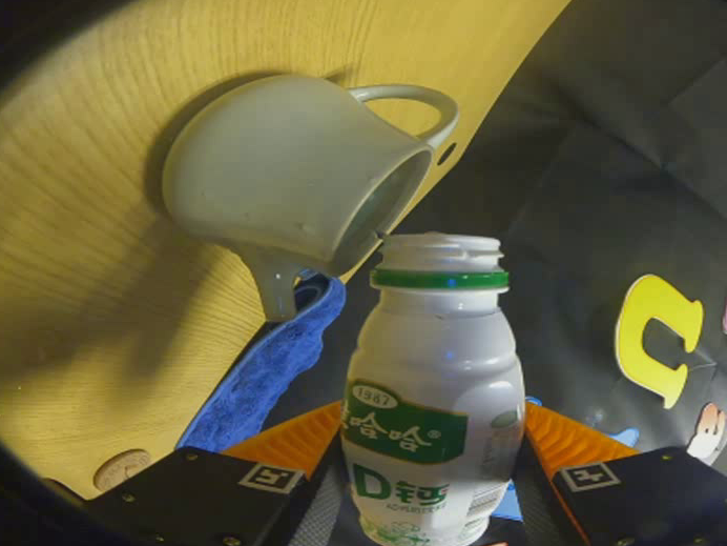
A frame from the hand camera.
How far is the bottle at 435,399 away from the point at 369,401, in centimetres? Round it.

2 cm

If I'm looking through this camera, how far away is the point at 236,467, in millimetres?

70 mm

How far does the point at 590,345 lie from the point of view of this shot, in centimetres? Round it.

51 cm

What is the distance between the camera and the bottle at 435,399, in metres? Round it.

0.08 m

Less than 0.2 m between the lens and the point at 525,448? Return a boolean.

true

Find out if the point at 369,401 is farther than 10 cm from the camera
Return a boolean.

false

